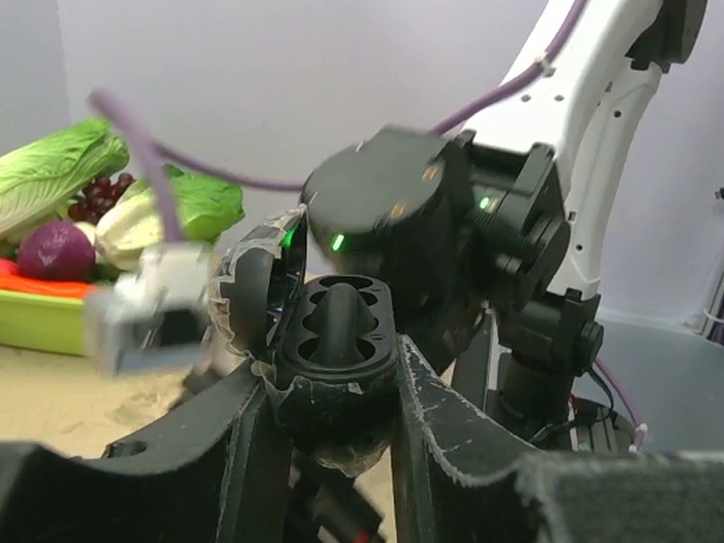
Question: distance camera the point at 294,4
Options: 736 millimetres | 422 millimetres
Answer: 736 millimetres

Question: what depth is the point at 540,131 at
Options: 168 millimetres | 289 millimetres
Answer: 289 millimetres

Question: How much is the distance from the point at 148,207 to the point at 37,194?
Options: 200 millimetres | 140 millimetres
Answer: 140 millimetres

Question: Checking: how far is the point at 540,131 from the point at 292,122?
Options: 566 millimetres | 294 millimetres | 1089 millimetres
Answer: 566 millimetres

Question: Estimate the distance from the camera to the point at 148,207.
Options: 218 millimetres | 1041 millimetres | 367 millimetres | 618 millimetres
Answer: 618 millimetres

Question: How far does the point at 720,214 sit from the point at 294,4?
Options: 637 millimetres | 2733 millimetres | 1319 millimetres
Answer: 637 millimetres

